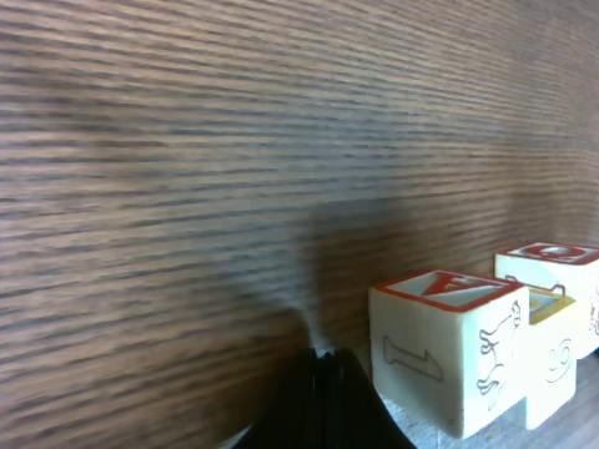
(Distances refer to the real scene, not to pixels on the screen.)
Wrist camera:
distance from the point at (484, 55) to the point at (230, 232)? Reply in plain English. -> The actual distance between the point at (484, 55) and the point at (230, 232) is close to 10.4cm.
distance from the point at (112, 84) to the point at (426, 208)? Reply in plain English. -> The actual distance between the point at (112, 84) and the point at (426, 208) is close to 8.6cm.
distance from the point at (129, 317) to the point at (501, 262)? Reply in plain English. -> The actual distance between the point at (129, 317) and the point at (501, 262) is close to 12.0cm.
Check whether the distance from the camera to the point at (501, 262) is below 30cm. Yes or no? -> Yes.
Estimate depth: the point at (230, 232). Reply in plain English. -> The point at (230, 232) lies at roughly 8.6cm from the camera.
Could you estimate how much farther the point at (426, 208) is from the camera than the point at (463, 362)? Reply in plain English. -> Relative to the point at (463, 362), the point at (426, 208) is further back by 3.5cm.
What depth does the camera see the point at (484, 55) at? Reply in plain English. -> The camera sees the point at (484, 55) at a depth of 12.8cm.
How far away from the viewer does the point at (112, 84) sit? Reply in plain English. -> The distance from the camera to the point at (112, 84) comes out to 7.2cm.
